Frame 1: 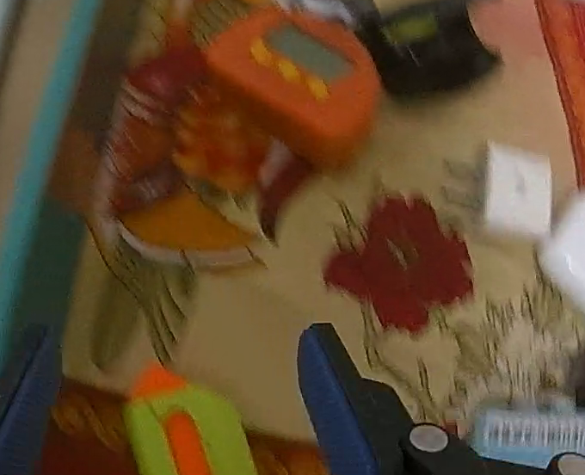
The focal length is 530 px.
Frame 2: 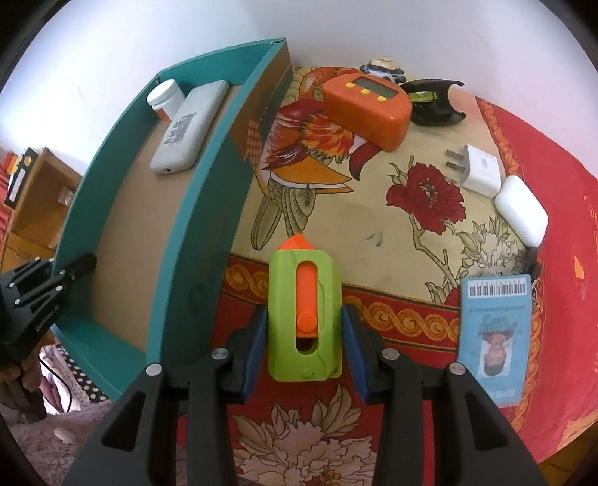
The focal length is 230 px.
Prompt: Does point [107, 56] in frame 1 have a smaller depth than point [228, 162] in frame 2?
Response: No

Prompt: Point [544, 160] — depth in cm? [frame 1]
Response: 22 cm

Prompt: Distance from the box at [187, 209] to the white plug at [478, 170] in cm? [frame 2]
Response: 19 cm

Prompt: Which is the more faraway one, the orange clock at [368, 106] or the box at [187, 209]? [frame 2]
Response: The orange clock

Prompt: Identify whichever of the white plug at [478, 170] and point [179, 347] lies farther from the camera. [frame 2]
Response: The white plug at [478, 170]

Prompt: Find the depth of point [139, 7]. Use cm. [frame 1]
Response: 23 cm

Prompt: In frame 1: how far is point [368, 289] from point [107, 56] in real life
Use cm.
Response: 14 cm

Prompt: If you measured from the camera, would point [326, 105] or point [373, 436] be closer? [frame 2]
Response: Point [373, 436]

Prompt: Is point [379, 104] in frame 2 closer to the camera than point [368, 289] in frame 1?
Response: Yes

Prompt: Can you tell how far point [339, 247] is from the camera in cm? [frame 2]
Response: 14 cm

